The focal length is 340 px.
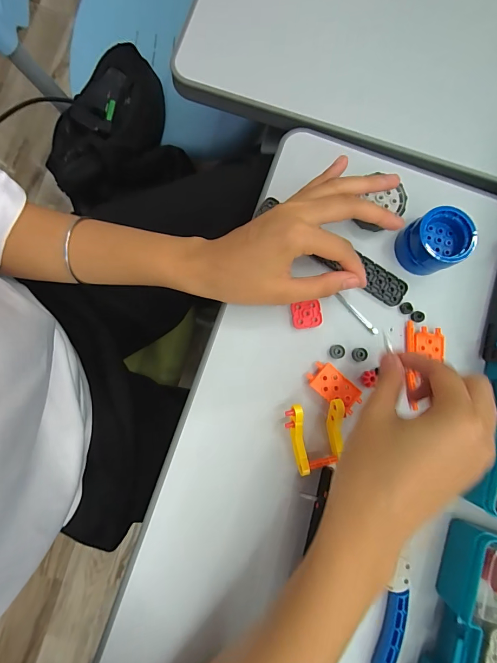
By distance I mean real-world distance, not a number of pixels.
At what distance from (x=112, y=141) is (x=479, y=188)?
0.528 metres

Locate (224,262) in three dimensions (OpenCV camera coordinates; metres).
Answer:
(-0.018, -0.053, 0.263)

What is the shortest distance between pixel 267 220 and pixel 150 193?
202 millimetres

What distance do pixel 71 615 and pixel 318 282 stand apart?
100.1 cm

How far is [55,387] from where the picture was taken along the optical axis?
0.356 m

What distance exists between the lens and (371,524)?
188 millimetres

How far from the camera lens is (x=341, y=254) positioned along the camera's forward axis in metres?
0.262

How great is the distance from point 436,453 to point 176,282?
0.219m

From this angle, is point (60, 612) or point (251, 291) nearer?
point (251, 291)

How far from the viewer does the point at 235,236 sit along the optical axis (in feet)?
0.880

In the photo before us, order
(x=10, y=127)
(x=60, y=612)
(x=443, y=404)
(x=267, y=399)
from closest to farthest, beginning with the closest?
(x=443, y=404) → (x=267, y=399) → (x=60, y=612) → (x=10, y=127)

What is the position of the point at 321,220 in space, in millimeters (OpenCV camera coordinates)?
(56, -84, 261)

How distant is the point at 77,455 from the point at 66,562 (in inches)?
28.98

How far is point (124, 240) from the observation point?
0.296 metres

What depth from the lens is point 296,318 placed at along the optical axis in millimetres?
301

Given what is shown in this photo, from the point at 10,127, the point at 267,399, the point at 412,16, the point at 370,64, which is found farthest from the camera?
the point at 10,127

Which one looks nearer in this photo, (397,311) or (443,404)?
(443,404)

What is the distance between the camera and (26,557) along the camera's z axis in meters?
0.271

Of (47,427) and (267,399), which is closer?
(267,399)

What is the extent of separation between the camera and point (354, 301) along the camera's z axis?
30.8 centimetres

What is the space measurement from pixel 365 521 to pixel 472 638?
0.155 m

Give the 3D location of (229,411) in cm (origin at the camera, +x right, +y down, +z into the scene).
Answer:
(-1.6, 6.9, 29.4)

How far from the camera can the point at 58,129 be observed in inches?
24.13
